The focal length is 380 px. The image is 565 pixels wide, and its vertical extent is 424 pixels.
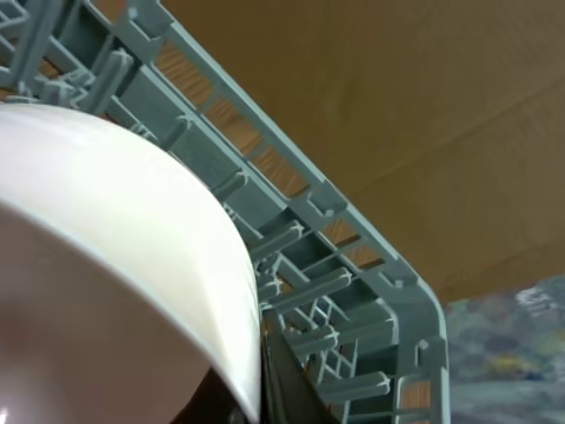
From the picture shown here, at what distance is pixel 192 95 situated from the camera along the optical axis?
0.28 meters

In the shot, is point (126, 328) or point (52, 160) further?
point (126, 328)

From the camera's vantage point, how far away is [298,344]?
0.25m

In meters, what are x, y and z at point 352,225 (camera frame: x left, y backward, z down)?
(-0.057, -0.319, 0.011)

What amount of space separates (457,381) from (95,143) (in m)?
0.71

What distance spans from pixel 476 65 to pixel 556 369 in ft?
1.50

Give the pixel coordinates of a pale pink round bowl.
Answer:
(59, 236)

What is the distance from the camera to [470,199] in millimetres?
453

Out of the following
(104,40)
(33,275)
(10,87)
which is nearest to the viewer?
(33,275)

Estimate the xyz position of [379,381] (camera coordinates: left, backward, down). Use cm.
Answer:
(-6.3, -25.4, 11.0)

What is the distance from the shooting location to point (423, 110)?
411 mm

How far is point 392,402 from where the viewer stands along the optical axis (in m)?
0.30

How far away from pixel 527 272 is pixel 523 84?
23.4 cm

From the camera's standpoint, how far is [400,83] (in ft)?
1.32

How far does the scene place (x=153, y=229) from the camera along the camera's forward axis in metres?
0.08

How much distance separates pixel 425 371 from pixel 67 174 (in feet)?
1.02

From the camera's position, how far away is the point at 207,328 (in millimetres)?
70

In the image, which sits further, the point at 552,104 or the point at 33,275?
the point at 552,104
